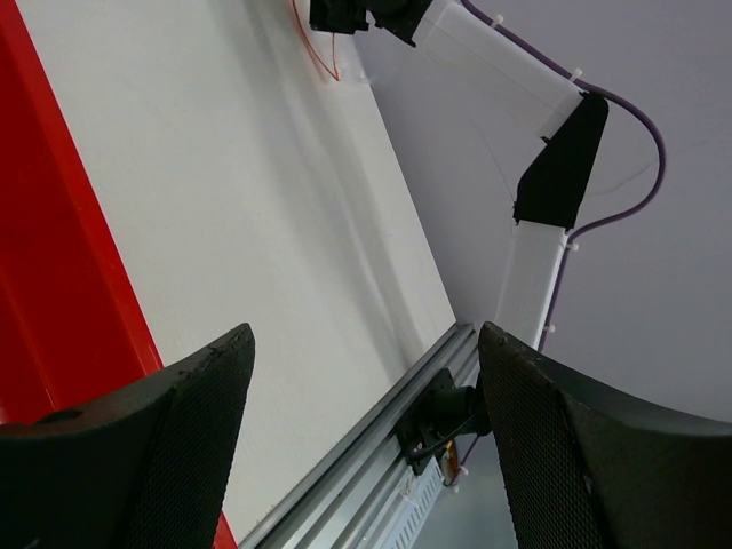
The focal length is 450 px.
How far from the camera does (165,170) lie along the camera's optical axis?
0.362 meters

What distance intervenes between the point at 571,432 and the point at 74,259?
0.233m

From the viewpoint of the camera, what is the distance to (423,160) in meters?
0.882

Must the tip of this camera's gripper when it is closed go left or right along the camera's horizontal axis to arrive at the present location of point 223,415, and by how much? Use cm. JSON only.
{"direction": "left", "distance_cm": 3.6}

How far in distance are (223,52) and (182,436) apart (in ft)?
1.592

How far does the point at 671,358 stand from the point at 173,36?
0.859 m

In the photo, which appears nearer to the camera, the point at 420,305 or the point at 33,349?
the point at 33,349

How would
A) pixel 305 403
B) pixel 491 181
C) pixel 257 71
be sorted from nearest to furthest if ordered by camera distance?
pixel 305 403, pixel 257 71, pixel 491 181

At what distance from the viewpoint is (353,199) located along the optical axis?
2.079 ft

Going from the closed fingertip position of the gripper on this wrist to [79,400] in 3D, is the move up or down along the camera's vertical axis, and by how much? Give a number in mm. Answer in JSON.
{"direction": "down", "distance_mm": 52}

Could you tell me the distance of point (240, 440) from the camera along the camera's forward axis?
34.9 cm

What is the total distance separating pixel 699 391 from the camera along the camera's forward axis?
739 millimetres

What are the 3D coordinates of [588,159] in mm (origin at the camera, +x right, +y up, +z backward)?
(213, 108, -427)

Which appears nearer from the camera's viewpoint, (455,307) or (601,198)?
(601,198)

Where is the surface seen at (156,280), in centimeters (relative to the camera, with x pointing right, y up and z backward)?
(-15.4, -0.7, -32.5)

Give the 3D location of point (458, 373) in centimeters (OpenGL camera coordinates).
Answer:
(15.4, -17.3, -75.8)

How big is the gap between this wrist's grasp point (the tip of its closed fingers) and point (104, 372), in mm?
157

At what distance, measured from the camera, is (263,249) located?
1.436ft

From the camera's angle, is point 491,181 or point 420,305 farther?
point 491,181

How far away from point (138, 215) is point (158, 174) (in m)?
0.045

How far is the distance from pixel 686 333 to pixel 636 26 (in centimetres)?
50.1

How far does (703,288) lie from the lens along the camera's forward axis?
712mm

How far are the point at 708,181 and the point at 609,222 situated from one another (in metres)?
0.149

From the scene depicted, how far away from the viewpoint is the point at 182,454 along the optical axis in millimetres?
91

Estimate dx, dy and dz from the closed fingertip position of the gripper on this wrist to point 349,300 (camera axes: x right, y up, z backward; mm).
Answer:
(-20, -17, -395)

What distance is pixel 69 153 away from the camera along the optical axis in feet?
0.720

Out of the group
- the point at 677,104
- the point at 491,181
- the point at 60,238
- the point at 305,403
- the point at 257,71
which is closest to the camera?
the point at 60,238
